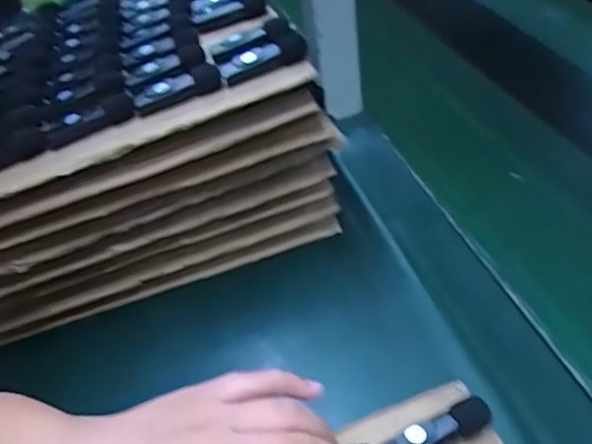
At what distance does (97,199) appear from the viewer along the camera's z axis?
405mm

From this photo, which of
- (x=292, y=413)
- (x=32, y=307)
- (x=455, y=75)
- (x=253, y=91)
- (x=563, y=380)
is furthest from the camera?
(x=455, y=75)

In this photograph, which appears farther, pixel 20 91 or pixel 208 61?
pixel 20 91

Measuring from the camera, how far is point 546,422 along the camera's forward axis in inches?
13.80

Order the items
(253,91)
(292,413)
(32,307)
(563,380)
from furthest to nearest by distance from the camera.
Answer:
(32,307)
(253,91)
(563,380)
(292,413)

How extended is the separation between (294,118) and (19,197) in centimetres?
19.7

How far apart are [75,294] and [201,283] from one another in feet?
0.324

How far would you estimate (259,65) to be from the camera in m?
0.410

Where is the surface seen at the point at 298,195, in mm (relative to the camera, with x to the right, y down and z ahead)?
(2, -21, 456)

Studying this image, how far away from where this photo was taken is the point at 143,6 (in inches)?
21.26

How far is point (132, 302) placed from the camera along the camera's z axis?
473 millimetres

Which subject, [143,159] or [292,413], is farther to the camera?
[143,159]

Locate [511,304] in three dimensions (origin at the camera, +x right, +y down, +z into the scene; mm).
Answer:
(158, 60, 416)

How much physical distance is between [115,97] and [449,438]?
1.024ft

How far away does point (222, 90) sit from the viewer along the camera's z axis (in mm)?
412

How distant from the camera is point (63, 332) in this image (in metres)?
0.464

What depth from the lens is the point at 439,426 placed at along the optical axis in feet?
1.012

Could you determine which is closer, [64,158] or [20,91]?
[64,158]

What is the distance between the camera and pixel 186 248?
1.498 feet

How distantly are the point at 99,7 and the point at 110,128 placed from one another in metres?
0.230

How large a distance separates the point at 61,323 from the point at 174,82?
0.216 metres

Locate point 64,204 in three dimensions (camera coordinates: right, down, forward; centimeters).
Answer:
(-16.3, -1.2, 40.3)
